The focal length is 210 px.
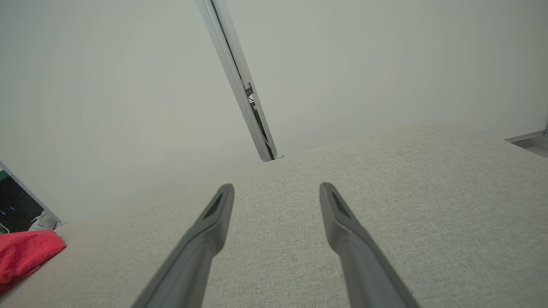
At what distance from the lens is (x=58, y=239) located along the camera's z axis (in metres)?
0.370

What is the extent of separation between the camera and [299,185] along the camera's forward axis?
310 millimetres

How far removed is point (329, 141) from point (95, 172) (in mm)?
734

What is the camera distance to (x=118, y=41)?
19.54 inches

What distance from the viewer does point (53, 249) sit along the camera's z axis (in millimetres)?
350

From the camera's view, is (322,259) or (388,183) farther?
(388,183)

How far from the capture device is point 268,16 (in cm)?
47.8

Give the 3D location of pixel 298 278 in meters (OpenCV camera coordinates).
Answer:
(0.024, 0.118, 0.195)

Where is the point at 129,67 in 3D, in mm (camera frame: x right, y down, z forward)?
(-361, -216, 524)

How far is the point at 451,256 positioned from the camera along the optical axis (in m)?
0.173

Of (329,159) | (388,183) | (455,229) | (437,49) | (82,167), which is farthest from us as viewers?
(82,167)

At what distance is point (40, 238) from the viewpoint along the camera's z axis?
354mm

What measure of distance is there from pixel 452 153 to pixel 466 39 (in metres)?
0.396

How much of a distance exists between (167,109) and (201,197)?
32.8 cm

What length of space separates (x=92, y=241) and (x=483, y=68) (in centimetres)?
93.4

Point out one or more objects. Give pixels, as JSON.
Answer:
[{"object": "garment", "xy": [23, 254]}]

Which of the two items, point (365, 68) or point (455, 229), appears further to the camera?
point (365, 68)

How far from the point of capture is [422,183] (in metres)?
0.250
